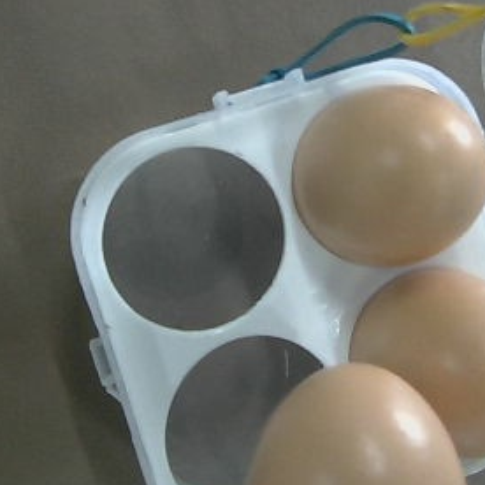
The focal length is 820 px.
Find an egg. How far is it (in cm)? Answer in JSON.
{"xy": [355, 477], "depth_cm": 14.2}
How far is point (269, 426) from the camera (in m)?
0.16
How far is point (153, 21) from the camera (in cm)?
21.9
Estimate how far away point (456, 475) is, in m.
0.15
